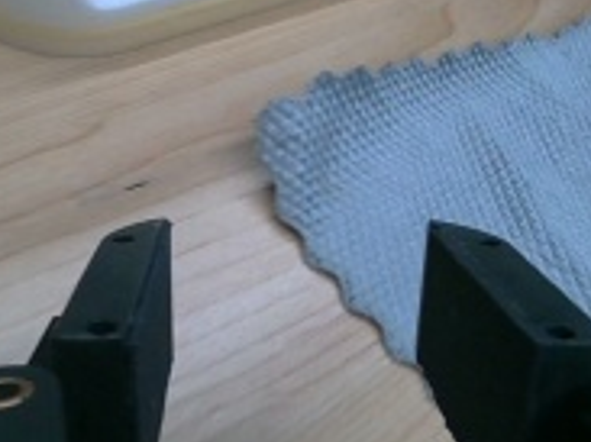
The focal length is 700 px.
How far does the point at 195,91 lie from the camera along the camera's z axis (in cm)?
19.0

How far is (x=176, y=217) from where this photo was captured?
0.161 metres

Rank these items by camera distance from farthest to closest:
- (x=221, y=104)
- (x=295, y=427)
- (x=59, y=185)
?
(x=221, y=104), (x=59, y=185), (x=295, y=427)

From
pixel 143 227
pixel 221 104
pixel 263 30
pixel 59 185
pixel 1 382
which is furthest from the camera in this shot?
pixel 263 30

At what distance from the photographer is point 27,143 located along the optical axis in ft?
0.537

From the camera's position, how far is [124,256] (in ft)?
0.293

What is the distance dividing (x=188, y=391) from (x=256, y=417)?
0.014 m

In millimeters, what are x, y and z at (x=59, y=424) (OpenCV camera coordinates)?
(-22, 19, 62)

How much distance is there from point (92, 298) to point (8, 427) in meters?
0.021

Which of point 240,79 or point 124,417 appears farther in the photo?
point 240,79

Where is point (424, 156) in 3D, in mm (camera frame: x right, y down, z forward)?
(34, -17, 192)

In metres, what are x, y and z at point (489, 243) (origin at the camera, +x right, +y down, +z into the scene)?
(0.026, 0.003, 0.097)

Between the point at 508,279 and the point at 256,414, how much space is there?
0.223 feet

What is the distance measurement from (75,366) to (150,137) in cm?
11.2

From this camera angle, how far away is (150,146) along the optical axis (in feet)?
0.568

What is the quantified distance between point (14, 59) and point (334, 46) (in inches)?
3.70

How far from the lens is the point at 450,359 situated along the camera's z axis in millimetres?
93

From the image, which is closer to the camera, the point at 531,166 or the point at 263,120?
the point at 263,120

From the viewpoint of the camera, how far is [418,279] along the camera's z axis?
0.166 meters

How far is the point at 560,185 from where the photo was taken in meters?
0.201

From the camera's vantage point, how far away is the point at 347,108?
0.181 metres

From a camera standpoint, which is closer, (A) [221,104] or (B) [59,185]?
(B) [59,185]

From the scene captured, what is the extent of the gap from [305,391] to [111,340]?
0.259 feet
